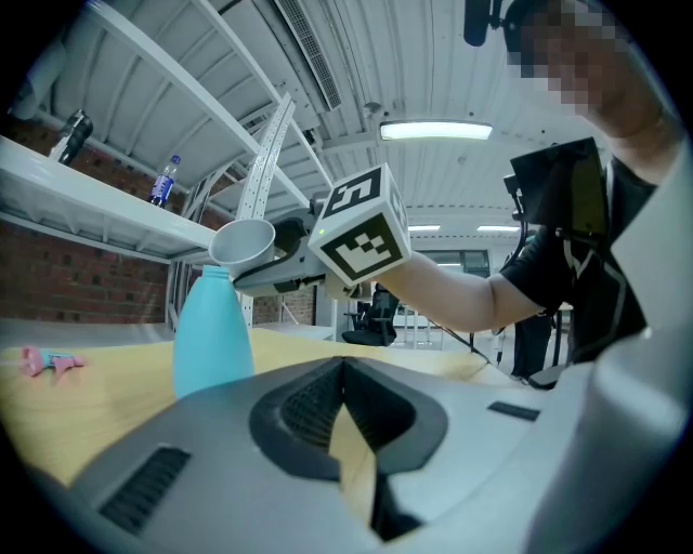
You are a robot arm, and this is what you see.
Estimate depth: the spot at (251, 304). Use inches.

21.2 in.

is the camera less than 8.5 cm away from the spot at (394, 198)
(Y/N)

N

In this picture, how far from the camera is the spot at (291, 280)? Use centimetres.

Somewhere near 16.2 cm.

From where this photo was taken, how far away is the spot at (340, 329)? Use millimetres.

Roughly 2195 mm from the viewpoint.

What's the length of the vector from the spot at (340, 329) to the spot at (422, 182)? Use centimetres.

Close to 279.5 cm.

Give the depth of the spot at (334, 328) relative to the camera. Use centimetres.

The camera is 136.9 cm from the spot at (334, 328).

